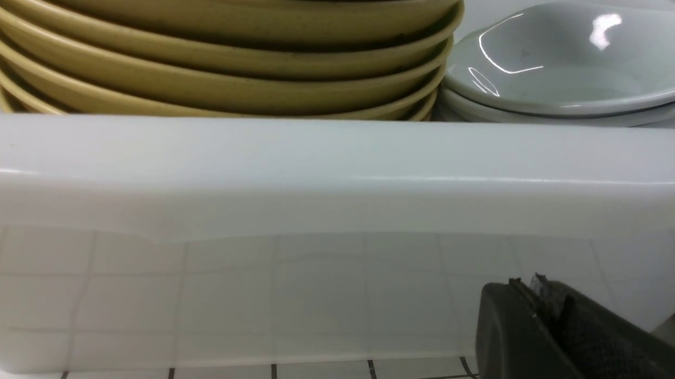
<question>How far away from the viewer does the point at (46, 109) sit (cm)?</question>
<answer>20.5 centimetres</answer>
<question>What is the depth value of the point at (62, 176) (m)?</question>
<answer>0.130 metres</answer>
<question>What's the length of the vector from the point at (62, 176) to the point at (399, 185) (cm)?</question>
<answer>9.0 centimetres</answer>
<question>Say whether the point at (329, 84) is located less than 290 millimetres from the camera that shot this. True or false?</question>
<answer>True</answer>
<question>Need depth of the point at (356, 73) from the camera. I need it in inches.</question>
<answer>8.2 inches</answer>
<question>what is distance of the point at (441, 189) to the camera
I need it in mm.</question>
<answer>135 millimetres</answer>
